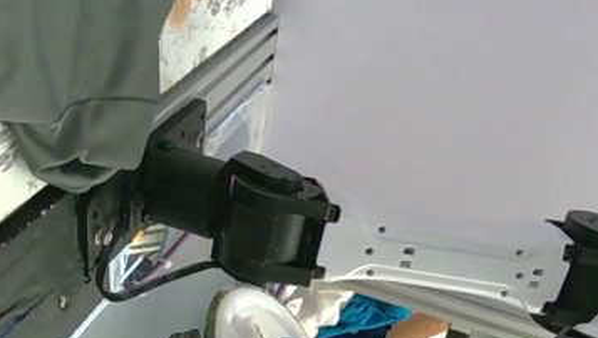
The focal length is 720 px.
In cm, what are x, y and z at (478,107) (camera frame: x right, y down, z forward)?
(19.2, -6.3, 80.6)

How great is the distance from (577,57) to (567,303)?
0.990 ft

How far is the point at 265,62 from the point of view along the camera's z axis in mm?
827

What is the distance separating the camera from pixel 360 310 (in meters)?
0.988

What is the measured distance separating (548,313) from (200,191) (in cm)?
28.3

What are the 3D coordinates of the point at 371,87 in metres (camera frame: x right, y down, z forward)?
(0.079, -0.088, 0.833)

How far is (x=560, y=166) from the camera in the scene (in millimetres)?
805

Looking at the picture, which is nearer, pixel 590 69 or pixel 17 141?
pixel 17 141

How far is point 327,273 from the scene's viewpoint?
1.727ft

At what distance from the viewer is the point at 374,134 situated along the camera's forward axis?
0.856m

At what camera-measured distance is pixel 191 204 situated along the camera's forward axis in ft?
1.783

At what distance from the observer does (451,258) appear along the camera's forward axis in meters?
0.532

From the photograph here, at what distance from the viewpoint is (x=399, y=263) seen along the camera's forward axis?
20.93 inches

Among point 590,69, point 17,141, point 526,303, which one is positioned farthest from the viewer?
point 590,69

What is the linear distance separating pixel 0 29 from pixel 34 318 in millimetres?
199

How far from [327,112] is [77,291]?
43.5cm

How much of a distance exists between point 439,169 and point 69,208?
19.45 inches

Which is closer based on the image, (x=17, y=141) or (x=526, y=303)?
(x=17, y=141)

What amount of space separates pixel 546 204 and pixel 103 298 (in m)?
0.514

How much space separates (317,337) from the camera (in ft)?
3.307

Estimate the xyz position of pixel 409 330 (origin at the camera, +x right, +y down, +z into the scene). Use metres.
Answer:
(0.159, 0.235, 1.035)

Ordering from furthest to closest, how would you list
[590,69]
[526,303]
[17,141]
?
1. [590,69]
2. [526,303]
3. [17,141]
